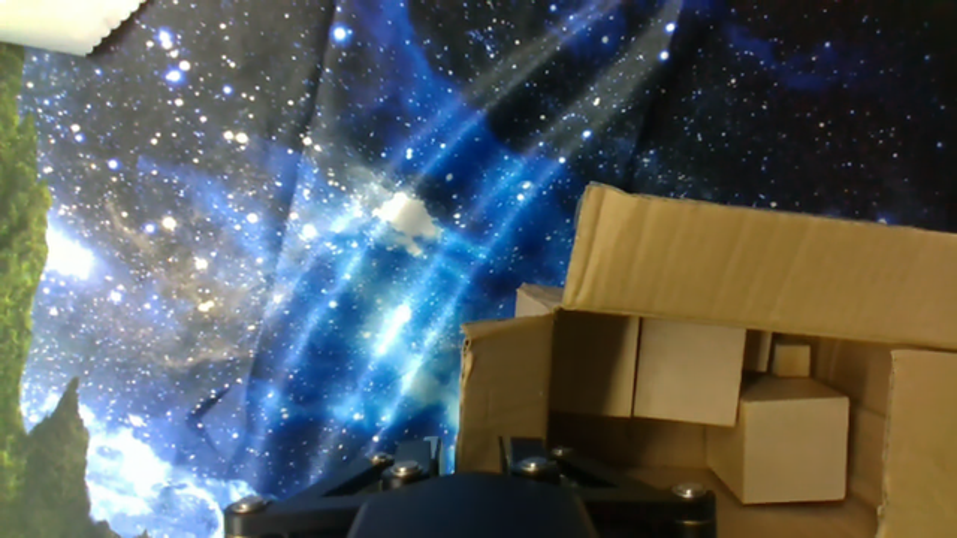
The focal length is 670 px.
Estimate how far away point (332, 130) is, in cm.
42.2
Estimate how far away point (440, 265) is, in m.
0.426
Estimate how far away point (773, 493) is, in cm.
37.5
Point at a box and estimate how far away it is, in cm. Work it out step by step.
Pixel: (779, 455)
Edge pixels: (777, 378), (777, 501)
Span in the image = 501 − 378 = 123 px
True span ≈ 6.9 cm
Distance = focal length × true span / span in the image = 670 × 6.9 / 123 = 37.6 cm
